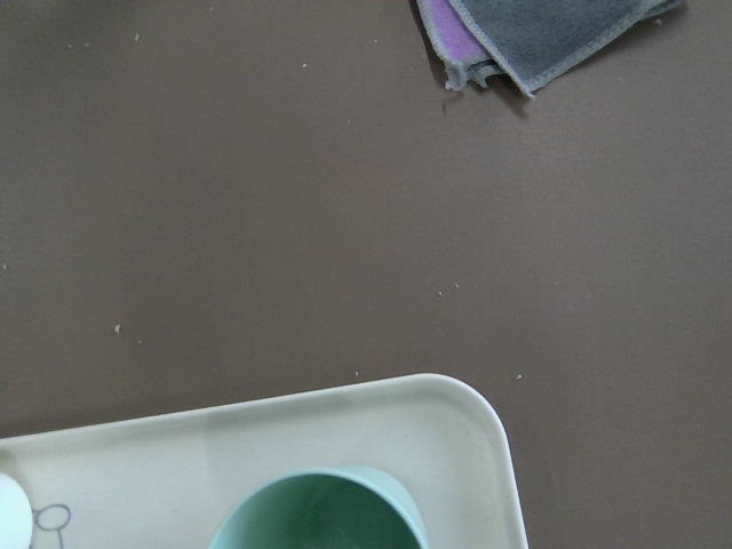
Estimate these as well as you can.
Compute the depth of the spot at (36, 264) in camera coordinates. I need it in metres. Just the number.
0.299
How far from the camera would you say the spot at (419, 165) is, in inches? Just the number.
10.8
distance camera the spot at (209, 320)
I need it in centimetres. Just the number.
27.5
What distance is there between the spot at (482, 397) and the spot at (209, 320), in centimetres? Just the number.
14.2
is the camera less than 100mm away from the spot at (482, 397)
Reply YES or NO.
NO
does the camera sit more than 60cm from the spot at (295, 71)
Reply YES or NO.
NO
